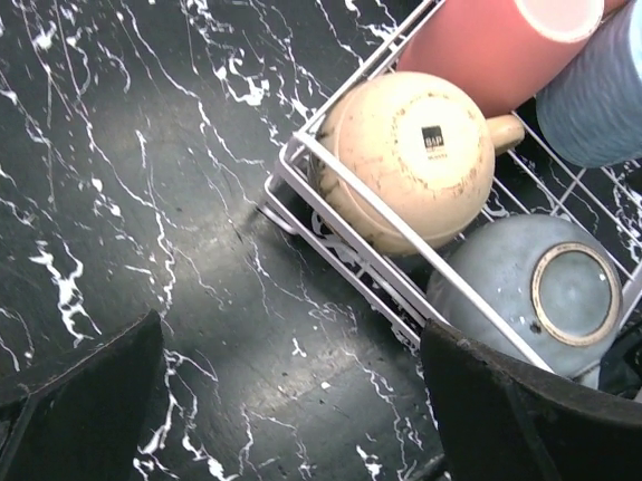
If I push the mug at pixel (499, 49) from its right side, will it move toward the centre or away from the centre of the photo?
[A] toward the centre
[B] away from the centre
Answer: A
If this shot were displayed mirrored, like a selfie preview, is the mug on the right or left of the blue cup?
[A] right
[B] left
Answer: A
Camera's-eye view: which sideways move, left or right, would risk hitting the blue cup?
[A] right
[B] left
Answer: A
